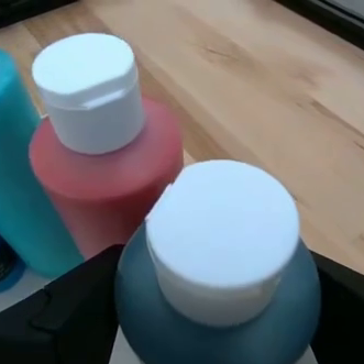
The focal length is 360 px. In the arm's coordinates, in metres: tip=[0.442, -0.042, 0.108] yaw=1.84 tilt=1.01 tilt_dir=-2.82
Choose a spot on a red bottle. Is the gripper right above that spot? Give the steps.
Red bottle: pixel (103, 155)
Spot straight below the gripper: (208, 259)
Offset right in the image ≈ -0.029 m
Offset up in the image ≈ 0.022 m
Image right, in the arm's axes = (cos(yaw), sin(yaw)) = (cos(1.84), sin(1.84)) = (-0.266, 0.964)
Image up, in the arm's axes = (-sin(yaw), cos(yaw)) = (-0.964, -0.266)
Move = offset right × image right + offset up × image up = -0.029 × (-0.266, 0.964) + 0.022 × (-0.964, -0.266) = (-0.013, -0.034) m
New position = tip + move = (0.442, -0.042) + (-0.013, -0.034) = (0.429, -0.076) m
Distance to move = √((-0.013)² + (-0.034)²) = 0.036 m
Lined up (within 0.02 m)? 0.036 ≥ 0.02, so no
